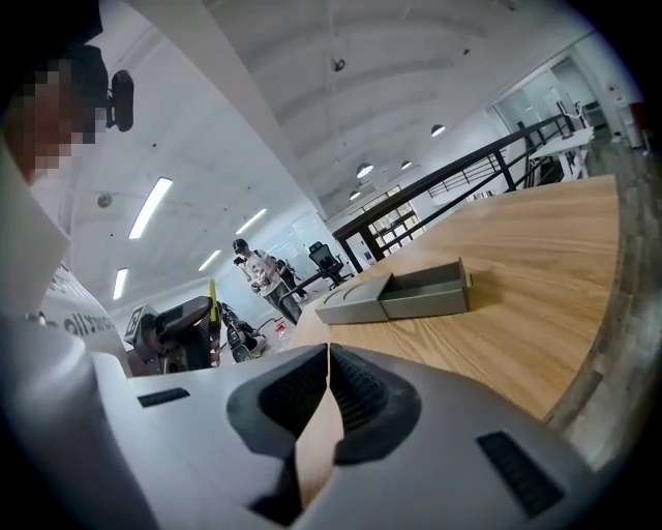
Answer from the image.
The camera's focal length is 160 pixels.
Prompt: Compute the norm of the vector from point 233,280 to the box at 397,293.
Response: 629.9 cm

Prompt: does the box at 397,293 sit closer to the lens than point 333,168 does
Return a boolean.
Response: true

Prompt: the depth at point 335,315?
Response: 44.0 cm

Prompt: Give me the range from the camera to point 370,291.
Response: 37.9 cm

Prompt: I want to know how far point 233,280 is from the camera.
Response: 537.4 cm

Prompt: Going by depth from the camera, is point 452,312 the nearer one relative to point 309,151? Return a boolean.
Response: true

Prompt: how far away is point 422,302 from the camera in this shot
Response: 26.2 cm

